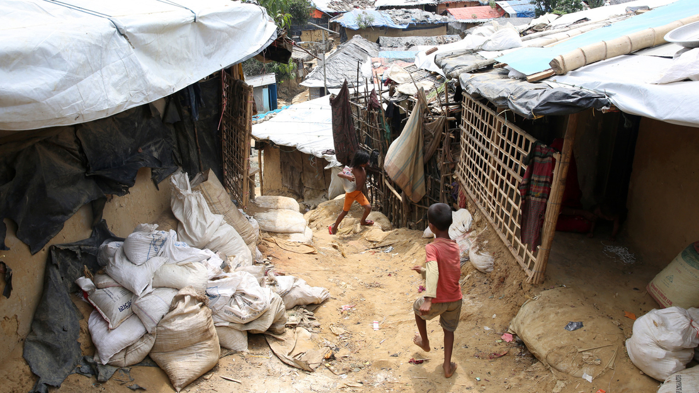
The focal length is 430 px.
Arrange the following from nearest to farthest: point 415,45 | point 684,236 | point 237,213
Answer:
point 684,236 < point 237,213 < point 415,45

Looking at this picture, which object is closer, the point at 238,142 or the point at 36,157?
the point at 36,157

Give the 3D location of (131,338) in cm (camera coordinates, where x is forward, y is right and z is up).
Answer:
(304, -153, -100)

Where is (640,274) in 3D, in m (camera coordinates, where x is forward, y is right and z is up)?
(3.96, 2.67, -0.72)

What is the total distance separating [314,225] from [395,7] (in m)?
26.3

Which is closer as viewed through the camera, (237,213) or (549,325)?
(549,325)

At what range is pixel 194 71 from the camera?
3.48m

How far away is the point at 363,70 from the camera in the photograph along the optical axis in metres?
13.7

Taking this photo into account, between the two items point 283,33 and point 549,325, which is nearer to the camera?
point 549,325

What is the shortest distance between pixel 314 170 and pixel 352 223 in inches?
162

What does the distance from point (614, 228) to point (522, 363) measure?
2223 millimetres

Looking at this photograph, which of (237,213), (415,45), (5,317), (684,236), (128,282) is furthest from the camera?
(415,45)

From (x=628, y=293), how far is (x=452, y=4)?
32251mm

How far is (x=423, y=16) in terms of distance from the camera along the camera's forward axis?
89.7 feet

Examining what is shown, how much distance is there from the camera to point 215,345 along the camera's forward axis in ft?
10.5

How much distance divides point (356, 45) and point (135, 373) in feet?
66.2

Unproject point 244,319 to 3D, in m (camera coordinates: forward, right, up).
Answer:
(3.39, -0.83, -0.97)

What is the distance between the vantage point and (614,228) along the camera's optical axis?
469 cm

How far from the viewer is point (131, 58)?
2.73 meters

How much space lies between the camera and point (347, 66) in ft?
66.6

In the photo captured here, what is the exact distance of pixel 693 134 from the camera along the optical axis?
373cm

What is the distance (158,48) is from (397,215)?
5.81 metres

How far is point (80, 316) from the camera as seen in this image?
311 centimetres
